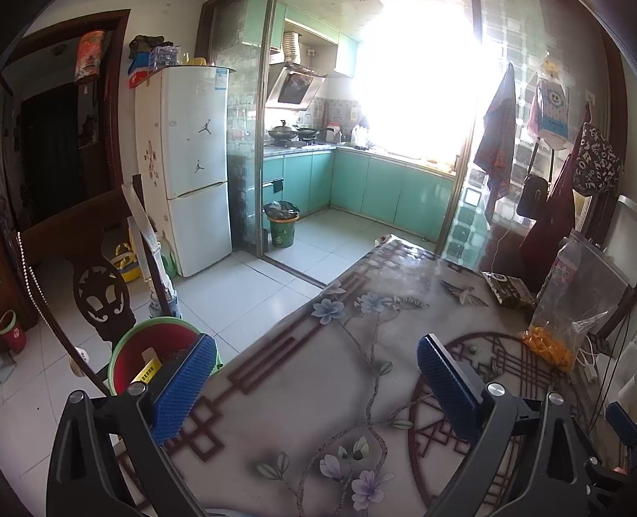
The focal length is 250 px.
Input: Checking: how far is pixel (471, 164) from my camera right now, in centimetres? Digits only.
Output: 88.3
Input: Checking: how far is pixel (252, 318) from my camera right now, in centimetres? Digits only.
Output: 138.9
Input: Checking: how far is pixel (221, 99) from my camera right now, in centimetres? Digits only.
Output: 129.0
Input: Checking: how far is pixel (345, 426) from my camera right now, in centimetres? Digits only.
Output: 25.8
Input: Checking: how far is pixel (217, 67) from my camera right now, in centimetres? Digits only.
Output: 113.5
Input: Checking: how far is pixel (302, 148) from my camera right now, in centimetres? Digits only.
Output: 222.4
